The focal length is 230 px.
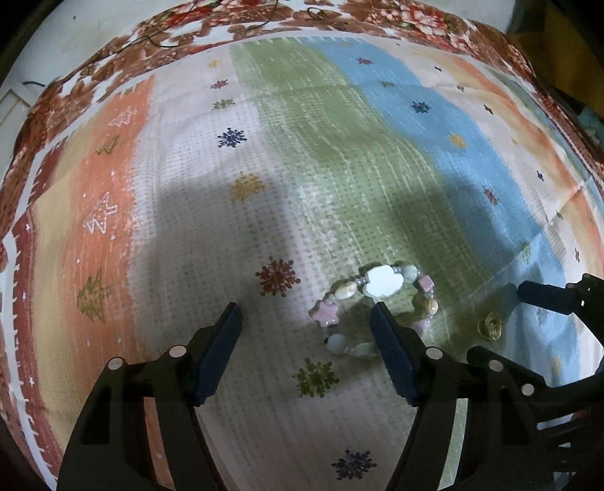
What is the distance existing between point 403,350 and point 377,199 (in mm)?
96

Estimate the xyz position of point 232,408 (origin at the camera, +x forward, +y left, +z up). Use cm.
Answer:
(9.4, 3.7, -8.1)

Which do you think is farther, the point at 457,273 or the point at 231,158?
the point at 231,158

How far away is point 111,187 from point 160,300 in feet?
0.390

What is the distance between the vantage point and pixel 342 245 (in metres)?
0.129

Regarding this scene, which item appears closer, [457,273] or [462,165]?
[457,273]

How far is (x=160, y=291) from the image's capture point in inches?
4.48

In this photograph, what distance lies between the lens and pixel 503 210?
14.5cm

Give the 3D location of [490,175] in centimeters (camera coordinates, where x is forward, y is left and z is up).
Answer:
(15.9, -17.4, 7.0)

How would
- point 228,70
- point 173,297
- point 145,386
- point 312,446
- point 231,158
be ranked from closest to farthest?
point 145,386
point 312,446
point 173,297
point 231,158
point 228,70

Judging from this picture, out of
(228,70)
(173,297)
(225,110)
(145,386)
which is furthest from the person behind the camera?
(228,70)

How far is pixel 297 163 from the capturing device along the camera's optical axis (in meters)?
0.149

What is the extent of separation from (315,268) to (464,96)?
0.331 m

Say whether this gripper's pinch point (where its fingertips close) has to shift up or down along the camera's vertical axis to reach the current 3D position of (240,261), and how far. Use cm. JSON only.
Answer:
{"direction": "up", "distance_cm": 2.8}

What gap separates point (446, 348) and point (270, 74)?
11.53 inches

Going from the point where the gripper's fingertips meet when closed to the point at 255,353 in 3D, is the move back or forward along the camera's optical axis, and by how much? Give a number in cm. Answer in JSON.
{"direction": "back", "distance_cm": 2.5}

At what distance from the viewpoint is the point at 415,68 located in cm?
23.6

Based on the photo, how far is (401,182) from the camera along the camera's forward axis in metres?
0.147

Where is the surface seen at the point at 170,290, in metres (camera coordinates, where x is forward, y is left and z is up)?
(0.115, 0.077, -0.023)

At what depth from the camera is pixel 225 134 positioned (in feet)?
0.527

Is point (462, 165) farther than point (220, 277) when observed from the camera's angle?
Yes

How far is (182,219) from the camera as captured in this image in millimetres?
132

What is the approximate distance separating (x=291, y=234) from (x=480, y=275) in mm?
129

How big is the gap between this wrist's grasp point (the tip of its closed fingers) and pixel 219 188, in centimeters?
9.3

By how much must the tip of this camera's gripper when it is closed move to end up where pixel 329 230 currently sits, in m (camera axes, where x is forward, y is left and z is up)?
(0.001, -0.014, 0.045)

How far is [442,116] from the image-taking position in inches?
7.32

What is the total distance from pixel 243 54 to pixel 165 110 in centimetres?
14.0
